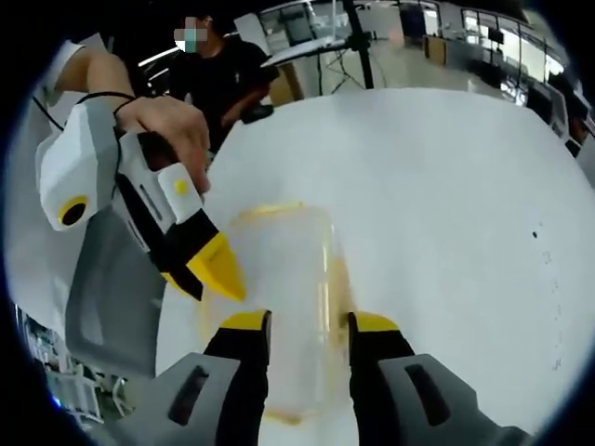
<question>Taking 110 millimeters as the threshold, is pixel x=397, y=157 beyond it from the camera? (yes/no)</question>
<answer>Yes.</answer>
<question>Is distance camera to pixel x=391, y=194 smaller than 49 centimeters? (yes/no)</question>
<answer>Yes.</answer>
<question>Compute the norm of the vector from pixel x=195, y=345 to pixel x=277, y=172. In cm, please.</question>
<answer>29.4</answer>
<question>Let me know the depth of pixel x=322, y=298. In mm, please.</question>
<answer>194</answer>
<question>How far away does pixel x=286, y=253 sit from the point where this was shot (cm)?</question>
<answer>23.3</answer>
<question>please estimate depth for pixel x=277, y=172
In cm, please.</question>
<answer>32.1</answer>
